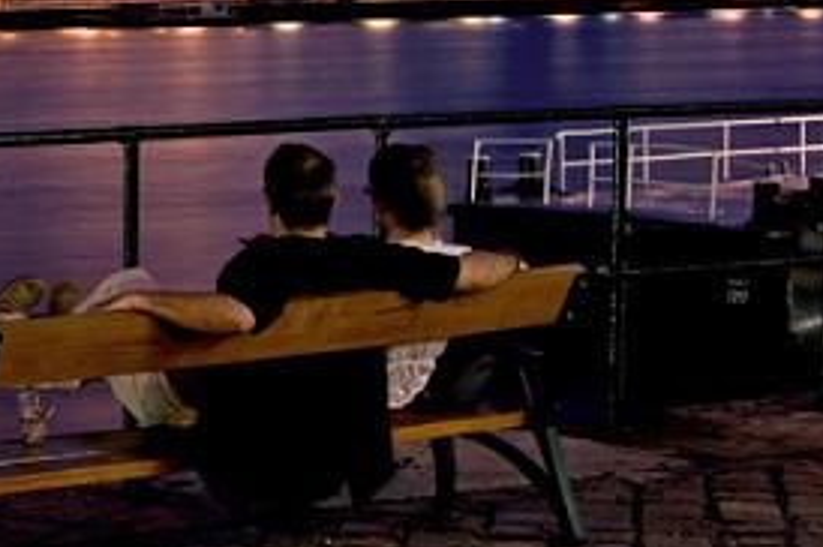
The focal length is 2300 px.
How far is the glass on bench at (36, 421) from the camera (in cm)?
646.5
